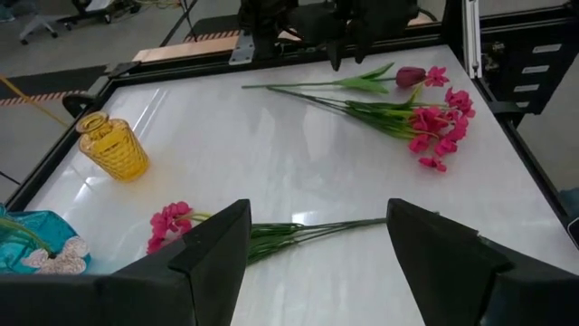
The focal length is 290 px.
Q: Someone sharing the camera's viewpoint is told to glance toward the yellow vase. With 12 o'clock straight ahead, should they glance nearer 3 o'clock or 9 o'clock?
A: 9 o'clock
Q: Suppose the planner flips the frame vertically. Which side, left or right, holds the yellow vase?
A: left
